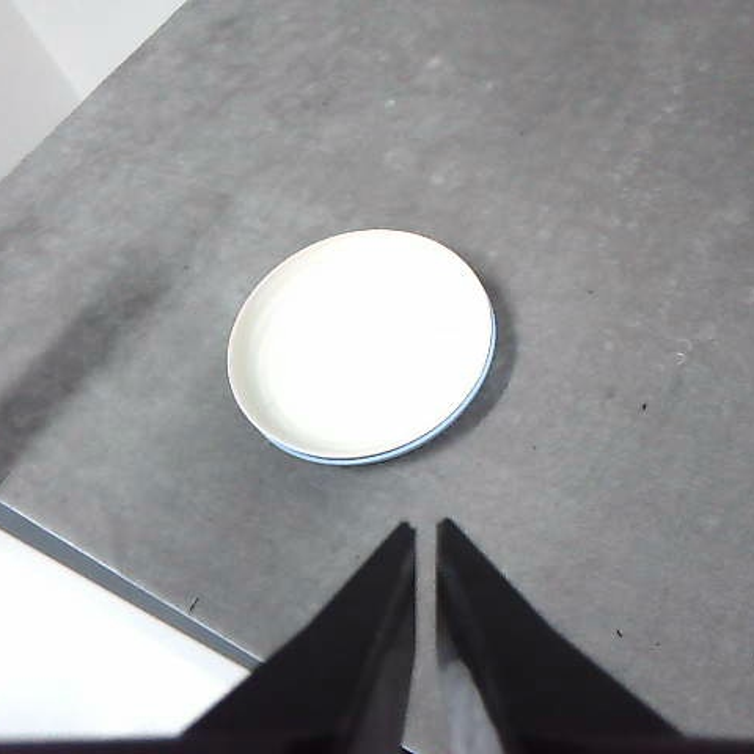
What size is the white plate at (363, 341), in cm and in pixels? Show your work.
Real size ≈ 20.1 cm
Edges: (269, 439), (454, 253)
Size in the image = √((454 - 269)² + (439 - 253)²) = 262 px
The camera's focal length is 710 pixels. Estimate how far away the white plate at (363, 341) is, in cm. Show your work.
Distance = focal length · real size / size in the image = 710 · 20.1 / 262 = 54.5 cm
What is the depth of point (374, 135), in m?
0.704
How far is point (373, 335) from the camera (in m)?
0.553
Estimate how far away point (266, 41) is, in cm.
84.7
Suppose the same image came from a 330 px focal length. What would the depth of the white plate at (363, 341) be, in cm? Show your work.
Distance = focal length · real size / size in the image = 330 · 20.1 / 262 = 25.3 cm
